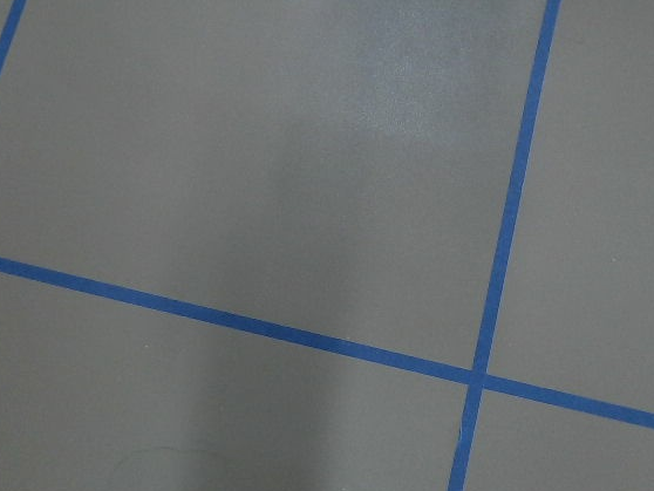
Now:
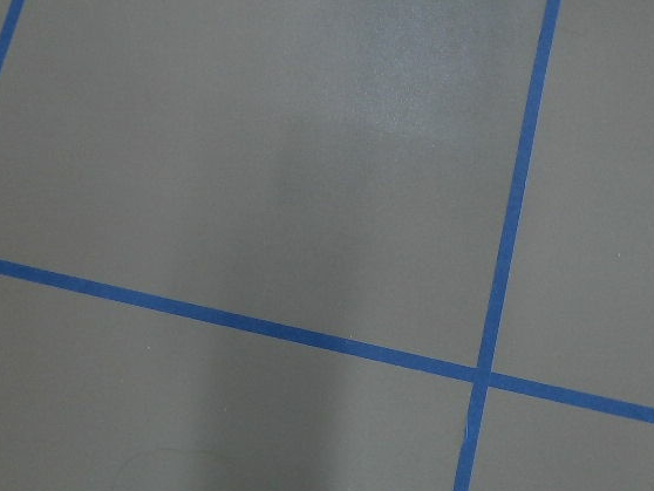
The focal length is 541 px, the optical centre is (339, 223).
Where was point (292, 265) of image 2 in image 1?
[290, 266]
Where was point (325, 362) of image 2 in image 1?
[322, 363]
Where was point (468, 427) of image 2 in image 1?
[463, 428]
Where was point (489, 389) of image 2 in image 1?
[484, 391]
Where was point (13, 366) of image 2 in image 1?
[11, 363]
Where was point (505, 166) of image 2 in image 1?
[503, 171]
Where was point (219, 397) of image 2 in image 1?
[216, 397]
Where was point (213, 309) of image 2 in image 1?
[212, 309]
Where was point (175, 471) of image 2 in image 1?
[171, 470]
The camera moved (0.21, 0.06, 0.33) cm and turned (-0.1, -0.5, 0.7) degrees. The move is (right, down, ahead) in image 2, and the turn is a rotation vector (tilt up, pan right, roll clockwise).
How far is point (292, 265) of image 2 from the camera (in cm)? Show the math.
Same point in image 1: (290, 266)
Lens distortion: small
Corrected for the turn = (290, 266) rotated by (0.1, 0.5, -0.7) degrees = (295, 266)
Parallax in x = 295 - 292 = 3 px, too small to triangulate
Estimated depth ~ 38.8 cm
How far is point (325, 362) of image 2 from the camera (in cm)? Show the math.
Same point in image 1: (322, 363)
Lens distortion: small
Corrected for the turn = (322, 363) rotated by (0.1, 0.5, -0.7) degrees = (328, 362)
Parallax in x = 328 - 325 = 3 px, too small to triangulate
Estimated depth ~ 37.9 cm
